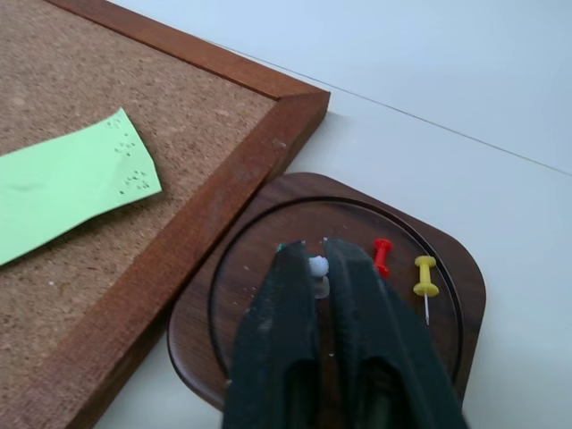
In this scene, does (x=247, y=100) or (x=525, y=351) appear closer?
(x=525, y=351)

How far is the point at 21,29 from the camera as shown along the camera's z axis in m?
0.176

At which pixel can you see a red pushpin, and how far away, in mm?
(382, 253), 126 mm

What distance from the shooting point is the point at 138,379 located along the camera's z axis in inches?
4.24

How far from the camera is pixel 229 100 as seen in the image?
6.24 inches

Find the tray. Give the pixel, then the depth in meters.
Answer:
[456, 268], 0.126 meters

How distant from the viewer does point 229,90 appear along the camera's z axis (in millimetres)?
162

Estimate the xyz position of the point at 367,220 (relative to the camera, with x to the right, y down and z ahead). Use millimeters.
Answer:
(33, 2, 134)

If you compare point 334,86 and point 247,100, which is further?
point 334,86

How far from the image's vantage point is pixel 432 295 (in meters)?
0.120

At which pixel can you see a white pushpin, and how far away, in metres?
(318,265), 0.091 metres

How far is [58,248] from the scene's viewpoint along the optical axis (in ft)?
0.375

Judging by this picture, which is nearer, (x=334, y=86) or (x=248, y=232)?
(x=248, y=232)

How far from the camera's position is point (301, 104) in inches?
6.24

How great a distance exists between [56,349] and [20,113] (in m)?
0.103

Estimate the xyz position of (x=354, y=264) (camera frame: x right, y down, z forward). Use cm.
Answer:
(1.6, 1.1, 7.9)

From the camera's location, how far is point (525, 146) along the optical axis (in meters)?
0.182

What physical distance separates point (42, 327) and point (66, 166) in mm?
60

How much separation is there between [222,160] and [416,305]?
0.089 meters

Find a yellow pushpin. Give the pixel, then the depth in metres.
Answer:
[424, 273], 0.122 metres

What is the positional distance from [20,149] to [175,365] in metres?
0.104
